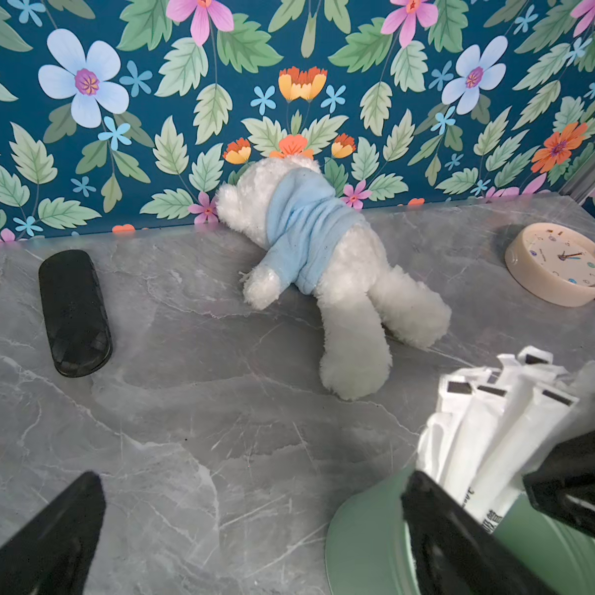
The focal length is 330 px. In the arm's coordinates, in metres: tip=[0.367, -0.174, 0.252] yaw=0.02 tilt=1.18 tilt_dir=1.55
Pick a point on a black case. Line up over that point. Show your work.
Black case: pixel (74, 312)
Where the gripper would land: (234, 562)
Error right in the picture ≈ -0.186 m
Error up in the picture ≈ 0.204 m
Picture right, in the arm's axes = (cos(yaw), sin(yaw)) = (cos(0.02), sin(0.02)) = (1.000, 0.020)
Picture up, in the arm's axes = (-sin(yaw), cos(yaw)) = (-0.020, 1.000)
Move = error right × picture right + error up × picture up = -0.186 × (1.000, 0.020) + 0.204 × (-0.020, 1.000) = (-0.190, 0.200) m
Target = tip + move = (0.367, -0.174) + (-0.190, 0.200) = (0.177, 0.026) m
Distance to move = √((-0.190)² + 0.200²) = 0.276 m
Lined up already (within 0.02 m)? 0.276 ≥ 0.02, so no
